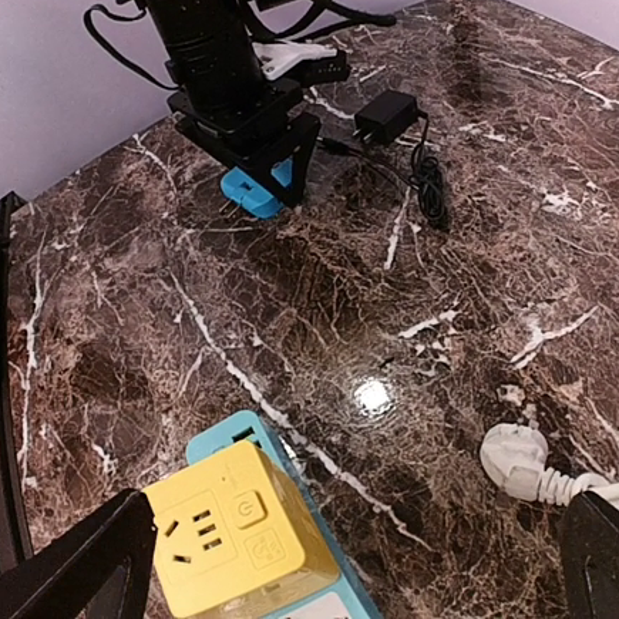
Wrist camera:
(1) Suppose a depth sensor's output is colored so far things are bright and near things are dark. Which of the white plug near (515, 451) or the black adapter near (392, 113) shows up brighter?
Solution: The black adapter.
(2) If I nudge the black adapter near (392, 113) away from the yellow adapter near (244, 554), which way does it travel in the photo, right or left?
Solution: Right.
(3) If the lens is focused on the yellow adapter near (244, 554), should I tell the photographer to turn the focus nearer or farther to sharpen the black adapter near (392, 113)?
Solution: Farther.
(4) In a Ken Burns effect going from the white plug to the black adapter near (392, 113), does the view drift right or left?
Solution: Left.
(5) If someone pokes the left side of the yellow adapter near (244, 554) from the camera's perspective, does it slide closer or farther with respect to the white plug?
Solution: Closer.
